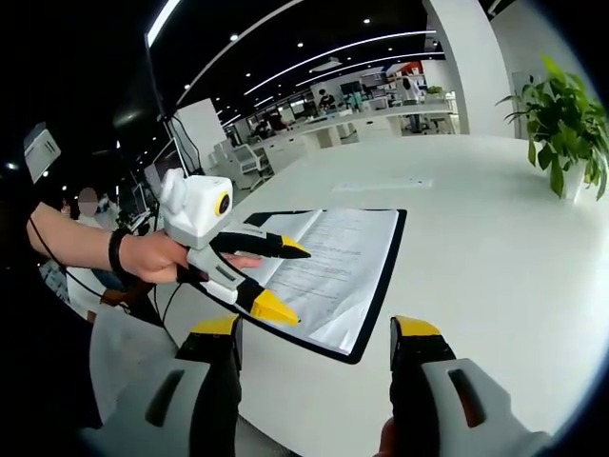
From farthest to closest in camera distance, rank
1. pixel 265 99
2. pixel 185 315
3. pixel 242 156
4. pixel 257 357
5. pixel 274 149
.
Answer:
1. pixel 265 99
2. pixel 242 156
3. pixel 274 149
4. pixel 185 315
5. pixel 257 357

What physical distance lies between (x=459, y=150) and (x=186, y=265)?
2.811 ft

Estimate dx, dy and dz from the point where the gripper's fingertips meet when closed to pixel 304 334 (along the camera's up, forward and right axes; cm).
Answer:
(-6.9, 11.1, -1.4)

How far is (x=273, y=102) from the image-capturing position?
4.804 m

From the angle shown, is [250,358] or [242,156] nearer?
[250,358]

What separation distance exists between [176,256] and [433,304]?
31.3 cm

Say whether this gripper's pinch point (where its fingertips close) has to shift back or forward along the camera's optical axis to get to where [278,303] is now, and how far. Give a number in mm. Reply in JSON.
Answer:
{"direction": "forward", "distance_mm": 61}

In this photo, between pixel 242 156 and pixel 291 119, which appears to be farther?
pixel 291 119

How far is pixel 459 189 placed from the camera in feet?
1.245

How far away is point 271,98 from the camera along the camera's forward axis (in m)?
4.734

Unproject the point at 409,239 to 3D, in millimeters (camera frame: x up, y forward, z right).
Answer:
(-11, 322, 169)

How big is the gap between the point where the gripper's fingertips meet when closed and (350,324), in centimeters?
12.2

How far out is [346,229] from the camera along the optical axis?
0.393m

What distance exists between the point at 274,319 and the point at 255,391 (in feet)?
0.404

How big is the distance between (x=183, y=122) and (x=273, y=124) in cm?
234.7

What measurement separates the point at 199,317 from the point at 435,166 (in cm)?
73.9

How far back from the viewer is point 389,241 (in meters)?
0.331

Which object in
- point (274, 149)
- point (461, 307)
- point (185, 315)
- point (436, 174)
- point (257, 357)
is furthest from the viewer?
point (274, 149)

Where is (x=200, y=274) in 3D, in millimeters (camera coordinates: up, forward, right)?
(-44, 184, -117)

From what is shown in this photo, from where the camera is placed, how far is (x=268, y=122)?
467.6 cm

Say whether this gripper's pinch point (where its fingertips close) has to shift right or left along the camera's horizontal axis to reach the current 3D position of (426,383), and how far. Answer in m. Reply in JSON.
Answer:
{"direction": "right", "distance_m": 0.032}

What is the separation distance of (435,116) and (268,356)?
429.2 cm

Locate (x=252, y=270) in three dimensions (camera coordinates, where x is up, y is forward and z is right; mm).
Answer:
(-77, 390, -121)

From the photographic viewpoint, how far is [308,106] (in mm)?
4856

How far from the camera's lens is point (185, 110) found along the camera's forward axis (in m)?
3.296

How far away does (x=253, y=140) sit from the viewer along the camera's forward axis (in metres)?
4.726
